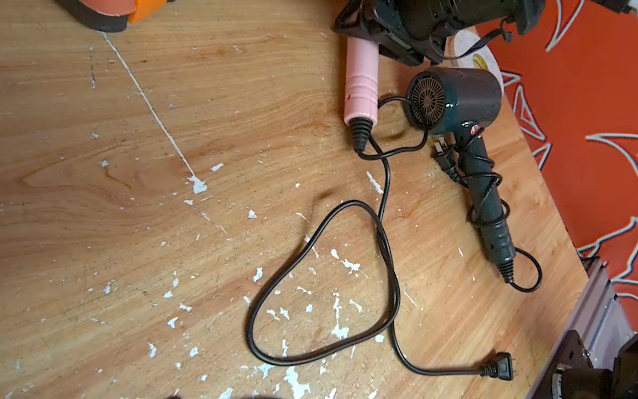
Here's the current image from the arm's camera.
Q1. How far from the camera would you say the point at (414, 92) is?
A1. 16.8 in

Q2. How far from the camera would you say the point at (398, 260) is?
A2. 14.6 in

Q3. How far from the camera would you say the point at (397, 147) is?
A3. 16.6 in

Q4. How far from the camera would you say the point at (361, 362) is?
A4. 12.4 in

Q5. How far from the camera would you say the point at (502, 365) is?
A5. 15.2 in

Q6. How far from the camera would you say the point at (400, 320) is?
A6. 13.8 in

